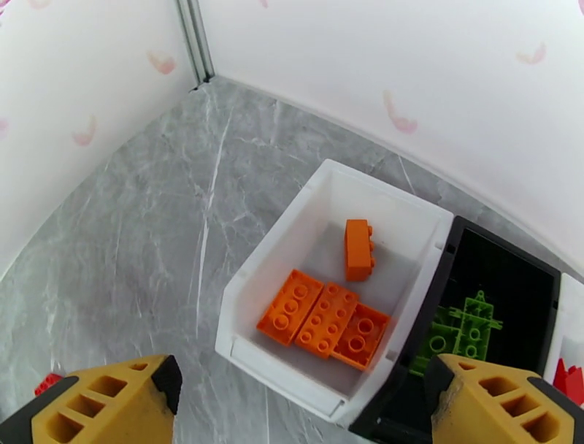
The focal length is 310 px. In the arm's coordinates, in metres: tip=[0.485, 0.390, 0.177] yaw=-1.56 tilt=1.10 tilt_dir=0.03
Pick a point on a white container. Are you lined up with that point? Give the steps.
White container: pixel (266, 255)
Going straight down, the gripper lands at: (310, 396)
Error right in the picture ≈ -0.029 m
Error up in the picture ≈ 0.094 m
Picture right, in the arm's axes = (cos(yaw), sin(yaw)) = (cos(-1.56), sin(-1.56)) = (0.011, -1.000)
Picture up, in the arm's axes = (-sin(yaw), cos(yaw)) = (1.000, 0.011)
Move = error right · picture right + error up · picture up = -0.029 · (0.011, -1.000) + 0.094 · (1.000, 0.011) = (0.094, 0.030) m
Target = tip + move = (0.485, 0.390) + (0.094, 0.030) = (0.579, 0.420) m
Length of the move = √(0.094² + 0.030²) = 0.099 m
Lined up (within 0.02 m)? 0.099 ≥ 0.02, so no
